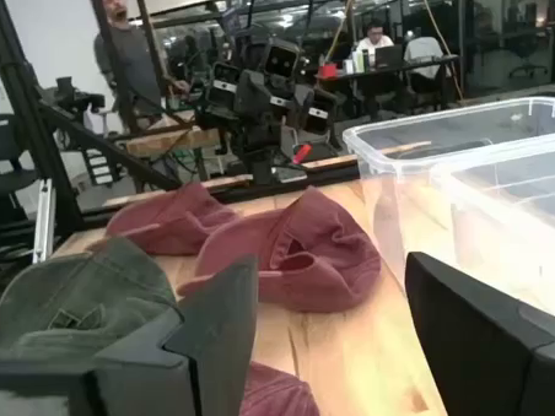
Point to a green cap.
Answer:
(82, 295)
